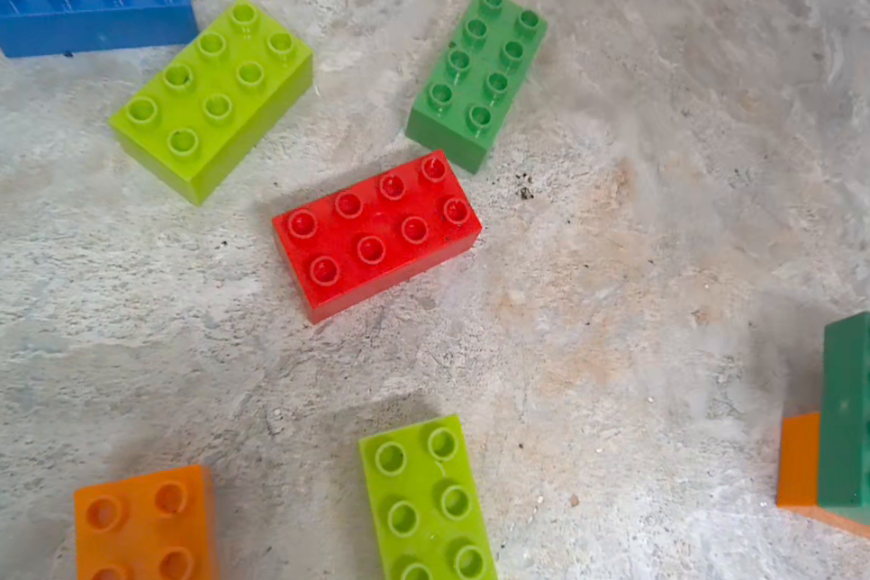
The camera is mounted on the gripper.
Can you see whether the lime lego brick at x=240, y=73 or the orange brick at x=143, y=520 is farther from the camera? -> the lime lego brick
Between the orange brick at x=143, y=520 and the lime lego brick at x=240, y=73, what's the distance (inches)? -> 5.1in
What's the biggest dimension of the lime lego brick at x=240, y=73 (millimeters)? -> 62mm
